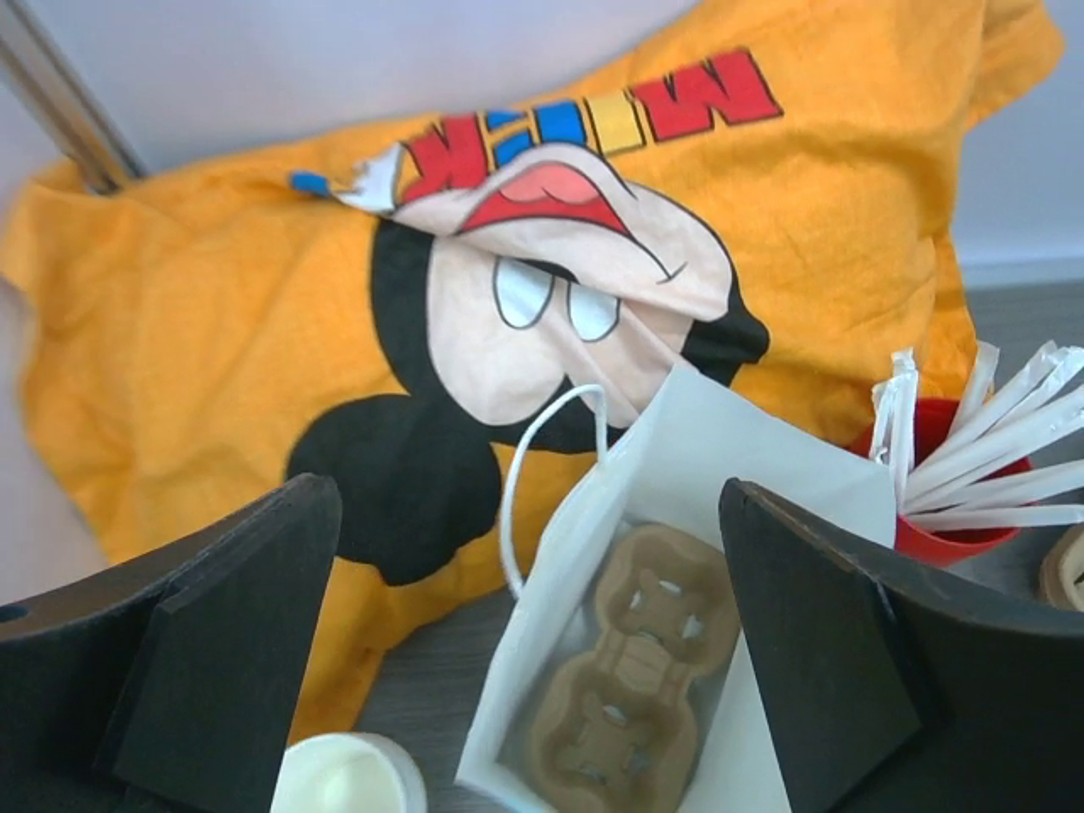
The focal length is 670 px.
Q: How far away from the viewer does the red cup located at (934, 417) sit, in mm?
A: 461 mm
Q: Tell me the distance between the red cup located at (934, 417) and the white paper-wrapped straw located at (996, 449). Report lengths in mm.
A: 44 mm
